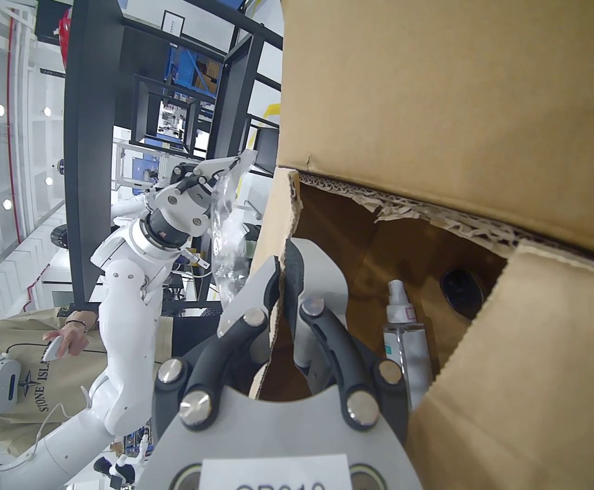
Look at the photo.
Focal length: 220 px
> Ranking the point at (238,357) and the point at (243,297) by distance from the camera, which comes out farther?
the point at (243,297)
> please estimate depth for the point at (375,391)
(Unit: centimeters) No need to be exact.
6 cm
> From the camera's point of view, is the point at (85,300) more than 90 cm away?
no
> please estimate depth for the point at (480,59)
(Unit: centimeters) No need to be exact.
6 cm
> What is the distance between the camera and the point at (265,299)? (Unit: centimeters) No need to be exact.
9 cm
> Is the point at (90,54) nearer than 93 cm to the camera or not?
yes
